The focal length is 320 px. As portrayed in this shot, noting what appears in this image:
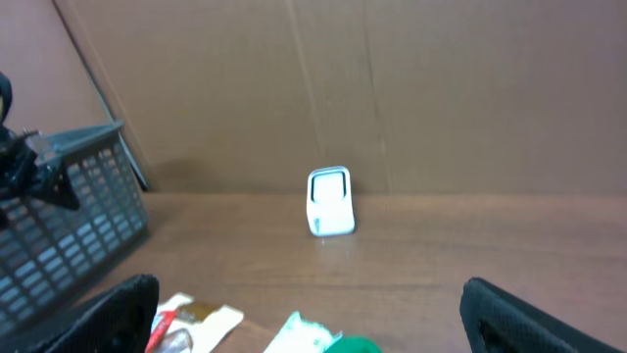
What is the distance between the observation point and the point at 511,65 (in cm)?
51.7

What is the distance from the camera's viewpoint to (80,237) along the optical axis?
614mm

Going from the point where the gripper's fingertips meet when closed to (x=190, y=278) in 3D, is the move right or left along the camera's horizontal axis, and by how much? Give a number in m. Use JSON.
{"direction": "left", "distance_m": 0.231}

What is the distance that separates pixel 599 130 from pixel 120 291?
682 mm

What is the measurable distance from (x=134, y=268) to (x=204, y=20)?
567 mm

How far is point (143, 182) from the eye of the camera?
43.32 inches

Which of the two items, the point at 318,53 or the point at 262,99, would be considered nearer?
the point at 318,53

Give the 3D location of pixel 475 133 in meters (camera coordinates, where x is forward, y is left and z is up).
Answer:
(0.590, -0.308, 0.077)

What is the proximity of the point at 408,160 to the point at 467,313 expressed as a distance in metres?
0.60

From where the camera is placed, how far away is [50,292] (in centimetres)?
57.1

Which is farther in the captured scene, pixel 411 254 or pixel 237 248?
pixel 237 248

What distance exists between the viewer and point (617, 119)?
496mm

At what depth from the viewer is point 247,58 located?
708 millimetres

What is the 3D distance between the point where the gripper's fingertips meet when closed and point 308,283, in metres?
0.46

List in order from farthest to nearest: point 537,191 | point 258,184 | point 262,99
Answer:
point 258,184 > point 262,99 > point 537,191

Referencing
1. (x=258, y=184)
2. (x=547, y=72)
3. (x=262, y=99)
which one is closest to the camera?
(x=547, y=72)

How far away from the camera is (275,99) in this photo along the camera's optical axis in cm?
72.8

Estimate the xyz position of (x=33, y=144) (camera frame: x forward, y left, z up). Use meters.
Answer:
(0.477, 0.420, 0.046)

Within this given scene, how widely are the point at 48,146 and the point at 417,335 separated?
614mm

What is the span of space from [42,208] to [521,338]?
707 millimetres

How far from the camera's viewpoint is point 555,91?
20.11 inches

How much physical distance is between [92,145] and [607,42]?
2.927 ft

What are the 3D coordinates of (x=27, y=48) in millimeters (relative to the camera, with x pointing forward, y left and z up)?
(878, 788, 352)

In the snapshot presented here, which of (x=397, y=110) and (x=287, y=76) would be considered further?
(x=287, y=76)

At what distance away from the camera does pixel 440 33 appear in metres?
0.54

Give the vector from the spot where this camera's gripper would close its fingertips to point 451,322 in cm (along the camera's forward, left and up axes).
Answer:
(31.3, -18.2, -15.5)

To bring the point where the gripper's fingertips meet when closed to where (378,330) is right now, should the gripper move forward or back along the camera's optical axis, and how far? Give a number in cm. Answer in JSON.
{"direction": "forward", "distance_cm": 32.6}
